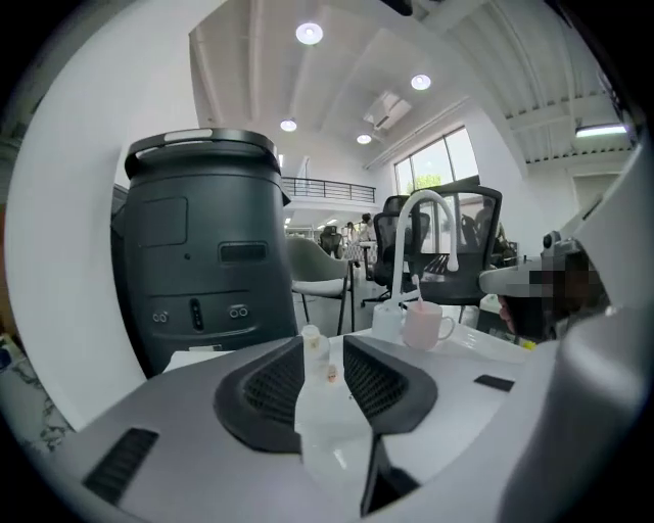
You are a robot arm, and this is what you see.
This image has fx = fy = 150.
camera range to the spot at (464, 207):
54 centimeters
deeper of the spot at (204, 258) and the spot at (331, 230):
The spot at (331, 230)
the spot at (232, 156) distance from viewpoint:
33 centimeters
